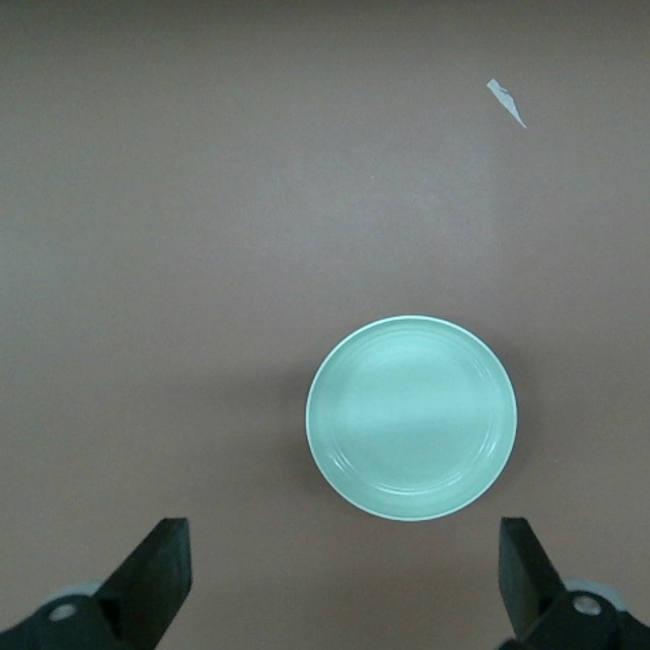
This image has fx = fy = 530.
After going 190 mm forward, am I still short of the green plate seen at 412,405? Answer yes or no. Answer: Yes.
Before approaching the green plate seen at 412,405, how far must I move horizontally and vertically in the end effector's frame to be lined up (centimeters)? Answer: 4.2 cm to the right, then 4.0 cm down.
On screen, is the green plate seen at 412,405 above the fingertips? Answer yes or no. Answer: Yes.
